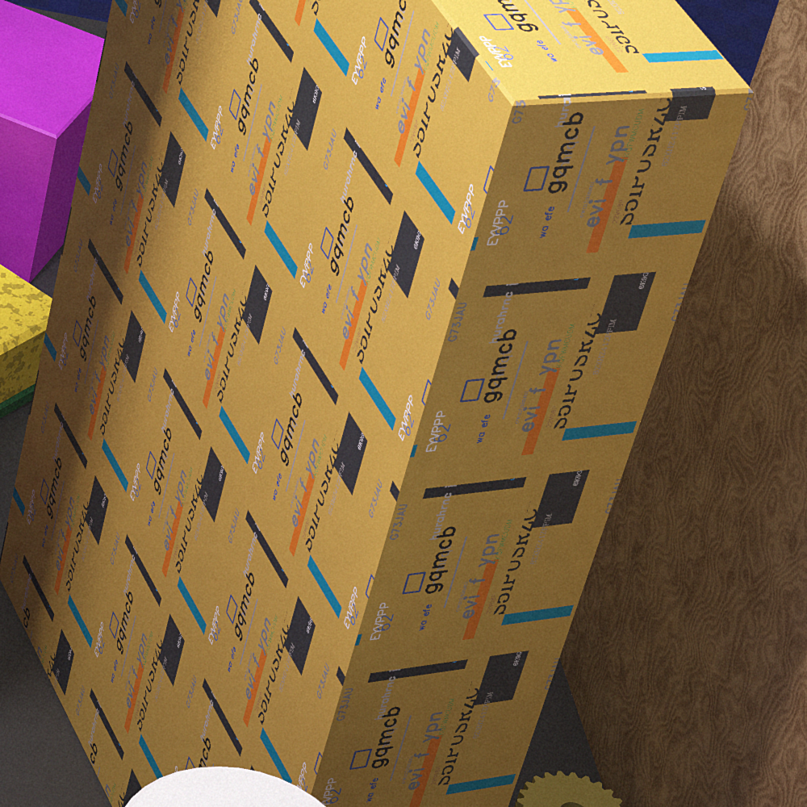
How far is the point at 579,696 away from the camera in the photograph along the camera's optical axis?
3.245 feet

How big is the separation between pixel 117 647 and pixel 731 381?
0.604 feet

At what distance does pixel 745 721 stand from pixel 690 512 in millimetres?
71

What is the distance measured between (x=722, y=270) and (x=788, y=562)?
0.312 ft

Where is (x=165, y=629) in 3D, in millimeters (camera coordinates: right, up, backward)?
(-63, -60, -865)

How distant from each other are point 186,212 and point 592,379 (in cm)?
13.9

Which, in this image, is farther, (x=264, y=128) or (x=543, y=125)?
(x=264, y=128)

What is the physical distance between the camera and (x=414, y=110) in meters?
0.71

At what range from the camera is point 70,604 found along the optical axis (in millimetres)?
926

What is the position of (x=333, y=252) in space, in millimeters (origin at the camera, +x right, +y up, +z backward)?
(-16, 35, -755)

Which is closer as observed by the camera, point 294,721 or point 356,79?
point 356,79

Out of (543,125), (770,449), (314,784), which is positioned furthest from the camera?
(770,449)

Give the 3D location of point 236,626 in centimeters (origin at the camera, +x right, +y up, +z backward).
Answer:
(-4.2, -5.7, -82.3)

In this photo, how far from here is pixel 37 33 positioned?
1.11 m

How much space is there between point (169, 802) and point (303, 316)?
0.413 ft

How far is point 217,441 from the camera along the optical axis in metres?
0.82

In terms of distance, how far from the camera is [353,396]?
0.75 metres

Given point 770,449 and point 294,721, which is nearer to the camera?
point 294,721

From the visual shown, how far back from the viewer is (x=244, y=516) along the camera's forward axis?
81.3 cm

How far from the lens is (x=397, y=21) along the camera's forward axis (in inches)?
28.20

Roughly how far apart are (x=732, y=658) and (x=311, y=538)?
15.3 cm

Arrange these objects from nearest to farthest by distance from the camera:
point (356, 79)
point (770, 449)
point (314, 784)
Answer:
1. point (356, 79)
2. point (314, 784)
3. point (770, 449)

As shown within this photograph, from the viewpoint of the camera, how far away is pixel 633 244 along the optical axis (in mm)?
716
